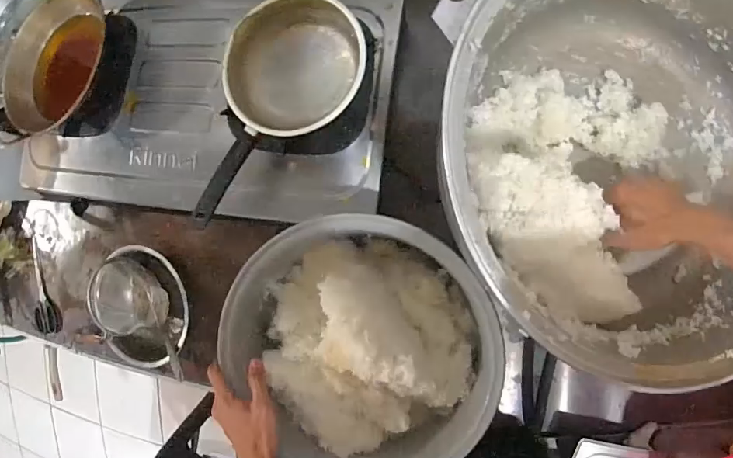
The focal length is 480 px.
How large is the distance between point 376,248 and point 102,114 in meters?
0.53

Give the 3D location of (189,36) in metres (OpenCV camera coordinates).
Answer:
(-0.308, -0.309, 0.715)

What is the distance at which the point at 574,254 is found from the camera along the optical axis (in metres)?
0.42

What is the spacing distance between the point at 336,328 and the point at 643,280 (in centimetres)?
41.8

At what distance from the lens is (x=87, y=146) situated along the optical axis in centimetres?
72.8

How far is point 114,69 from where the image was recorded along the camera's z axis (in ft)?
2.37

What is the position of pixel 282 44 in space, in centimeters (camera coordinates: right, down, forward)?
(-12.8, -25.8, 64.0)

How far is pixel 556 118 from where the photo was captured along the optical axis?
538 mm

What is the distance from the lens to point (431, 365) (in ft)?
2.01

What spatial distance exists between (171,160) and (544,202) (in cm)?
56.6

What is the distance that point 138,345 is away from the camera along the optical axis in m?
0.76

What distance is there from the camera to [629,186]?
0.49 meters

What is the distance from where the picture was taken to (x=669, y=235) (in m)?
0.43

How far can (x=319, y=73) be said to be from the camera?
651 millimetres

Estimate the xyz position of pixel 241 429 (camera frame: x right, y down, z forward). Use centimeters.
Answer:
(-16.0, 23.9, 53.1)
